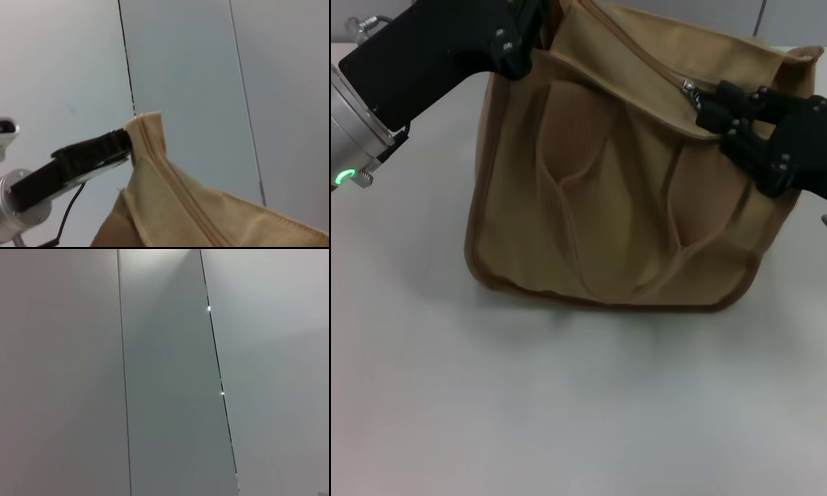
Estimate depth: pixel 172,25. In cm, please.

74.5 centimetres

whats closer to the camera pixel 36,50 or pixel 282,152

pixel 282,152

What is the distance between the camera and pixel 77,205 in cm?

82.1 centimetres

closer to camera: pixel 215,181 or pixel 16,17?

pixel 215,181

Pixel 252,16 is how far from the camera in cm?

55.9 centimetres

